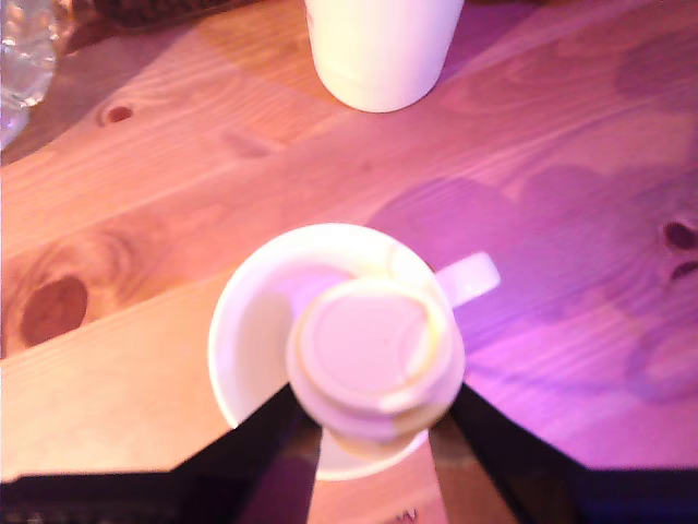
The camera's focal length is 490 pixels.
### How far from pixel (521, 142) is the bottle @ (381, 49)?
a: 0.059 metres
b: 0.093 metres
c: 0.037 metres
d: 0.148 metres
b: 0.093 metres

### How far from the capsule @ (374, 357) is pixel (687, 85)?
a: 0.171 metres
b: 0.263 metres
c: 0.111 metres
b: 0.263 metres

### How far from pixel (338, 427) is pixel (490, 198)?
a: 0.409 metres
b: 0.188 metres
b: 0.188 metres

